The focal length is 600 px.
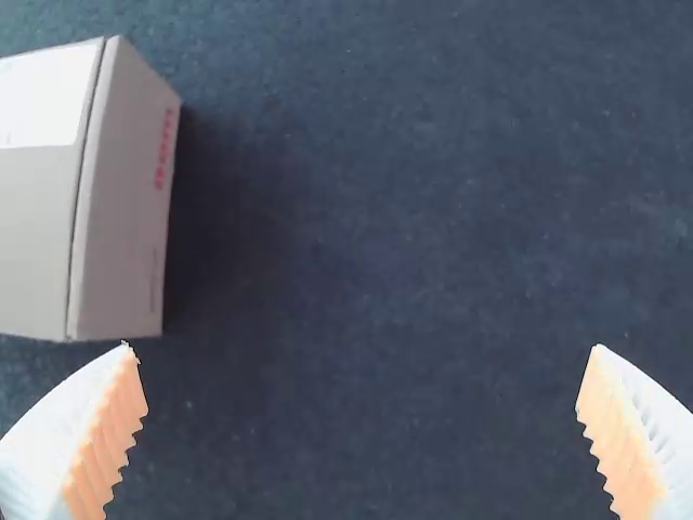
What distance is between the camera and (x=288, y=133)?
0.30 meters

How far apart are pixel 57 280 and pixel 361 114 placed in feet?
0.57

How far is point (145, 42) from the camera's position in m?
0.31

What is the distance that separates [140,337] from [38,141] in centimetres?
12.6

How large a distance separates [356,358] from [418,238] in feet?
0.21

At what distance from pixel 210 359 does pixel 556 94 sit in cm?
22.9

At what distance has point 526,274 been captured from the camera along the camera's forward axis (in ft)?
0.93

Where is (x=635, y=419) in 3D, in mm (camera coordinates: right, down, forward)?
(56, 30, 104)

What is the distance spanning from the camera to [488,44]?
11.71 inches

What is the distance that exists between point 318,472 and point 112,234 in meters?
0.15

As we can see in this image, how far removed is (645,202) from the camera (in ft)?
0.93

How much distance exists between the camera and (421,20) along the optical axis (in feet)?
0.99

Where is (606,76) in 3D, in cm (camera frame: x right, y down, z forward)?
(14.2, -11.1, 29.2)

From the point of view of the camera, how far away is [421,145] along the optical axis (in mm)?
294

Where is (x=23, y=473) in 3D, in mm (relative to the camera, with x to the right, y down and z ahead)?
(-62, 38, 89)

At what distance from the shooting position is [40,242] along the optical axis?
20.5 cm

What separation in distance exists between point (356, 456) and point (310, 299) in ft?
0.27

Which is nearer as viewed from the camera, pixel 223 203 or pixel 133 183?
pixel 133 183

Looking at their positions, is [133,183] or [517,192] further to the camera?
[517,192]

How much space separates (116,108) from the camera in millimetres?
224
